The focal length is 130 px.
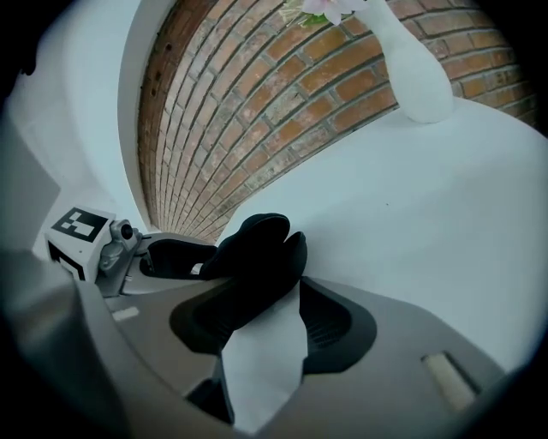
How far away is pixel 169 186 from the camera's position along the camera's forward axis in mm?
724

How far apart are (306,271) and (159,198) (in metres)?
1.313

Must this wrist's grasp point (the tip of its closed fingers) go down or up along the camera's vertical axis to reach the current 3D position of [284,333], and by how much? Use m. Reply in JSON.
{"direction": "down", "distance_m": 0.066}

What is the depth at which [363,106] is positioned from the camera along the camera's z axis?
219 mm

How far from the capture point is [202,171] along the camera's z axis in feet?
1.773

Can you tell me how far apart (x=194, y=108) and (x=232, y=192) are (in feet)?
1.219

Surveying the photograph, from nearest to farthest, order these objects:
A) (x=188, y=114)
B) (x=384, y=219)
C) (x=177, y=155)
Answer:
(x=384, y=219) → (x=188, y=114) → (x=177, y=155)

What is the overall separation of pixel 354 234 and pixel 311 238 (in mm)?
58

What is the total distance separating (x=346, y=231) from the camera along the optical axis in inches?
5.26

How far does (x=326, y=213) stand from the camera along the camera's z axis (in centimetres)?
17.7

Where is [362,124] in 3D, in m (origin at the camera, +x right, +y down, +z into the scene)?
(0.225, -0.226, 0.250)

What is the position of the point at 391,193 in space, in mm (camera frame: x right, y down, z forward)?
(131, -23, 114)

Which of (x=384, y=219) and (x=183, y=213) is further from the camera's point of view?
(x=183, y=213)

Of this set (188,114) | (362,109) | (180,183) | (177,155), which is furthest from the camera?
(180,183)

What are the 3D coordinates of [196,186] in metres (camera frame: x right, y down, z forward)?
(-0.415, -0.151, 0.631)

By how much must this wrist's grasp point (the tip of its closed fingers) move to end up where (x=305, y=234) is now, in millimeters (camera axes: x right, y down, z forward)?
(52, -24, 75)

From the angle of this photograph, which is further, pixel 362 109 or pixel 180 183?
pixel 180 183

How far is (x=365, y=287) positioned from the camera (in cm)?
8.4

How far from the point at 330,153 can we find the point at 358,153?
95mm

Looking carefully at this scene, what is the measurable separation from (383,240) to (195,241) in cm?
21.9

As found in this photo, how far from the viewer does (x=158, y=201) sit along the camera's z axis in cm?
95.9

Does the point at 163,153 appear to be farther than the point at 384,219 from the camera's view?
Yes

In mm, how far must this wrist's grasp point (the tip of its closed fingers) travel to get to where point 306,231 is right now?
98

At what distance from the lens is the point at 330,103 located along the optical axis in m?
0.243

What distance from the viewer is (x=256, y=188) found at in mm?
519

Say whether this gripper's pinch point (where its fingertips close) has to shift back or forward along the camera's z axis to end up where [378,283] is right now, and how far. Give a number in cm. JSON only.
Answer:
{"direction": "back", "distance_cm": 2.8}

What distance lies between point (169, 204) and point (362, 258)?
50.30 inches
